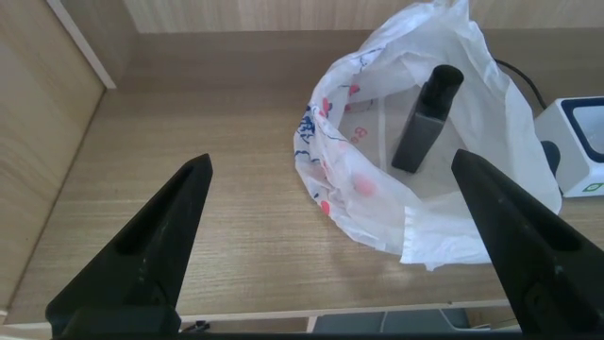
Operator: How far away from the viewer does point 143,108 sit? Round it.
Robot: 42 centimetres
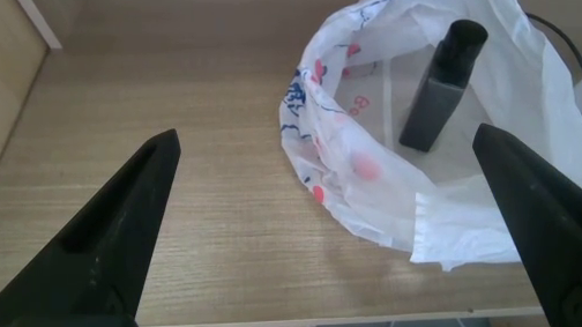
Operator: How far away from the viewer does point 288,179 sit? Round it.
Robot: 36 centimetres
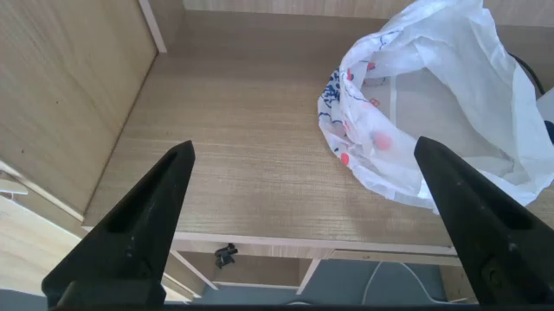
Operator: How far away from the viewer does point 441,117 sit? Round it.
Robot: 42 centimetres
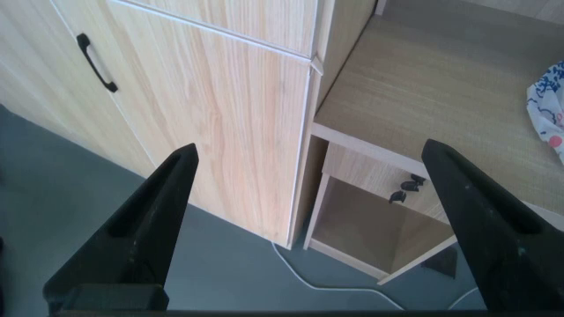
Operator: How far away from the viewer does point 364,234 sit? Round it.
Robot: 86 centimetres
